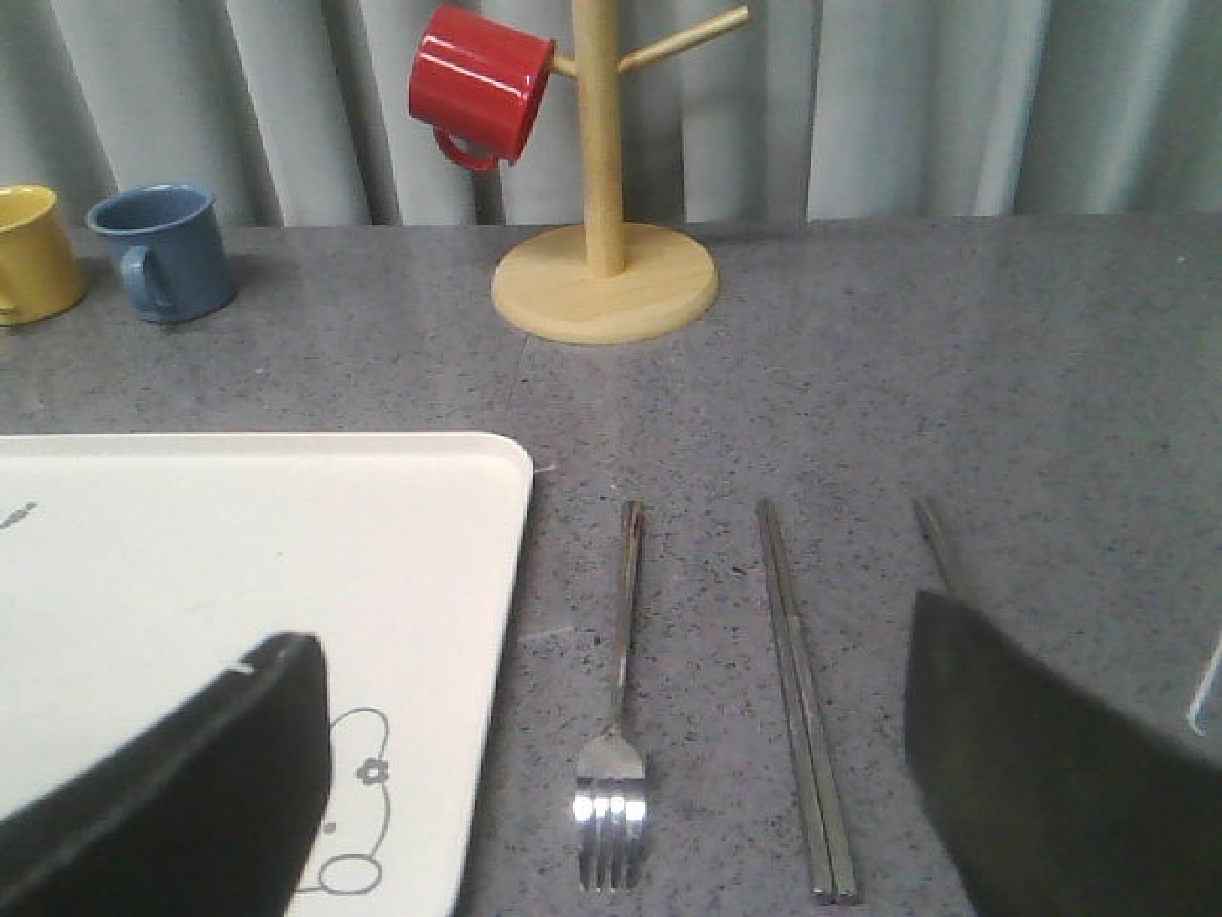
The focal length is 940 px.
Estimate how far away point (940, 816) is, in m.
0.108
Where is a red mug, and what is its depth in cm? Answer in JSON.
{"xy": [478, 81], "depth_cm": 51.5}
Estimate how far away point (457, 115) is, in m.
0.530
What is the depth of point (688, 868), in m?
0.307
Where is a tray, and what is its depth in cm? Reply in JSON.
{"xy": [159, 553], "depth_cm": 43.1}
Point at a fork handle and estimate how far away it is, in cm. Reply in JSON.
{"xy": [634, 516], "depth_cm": 43.8}
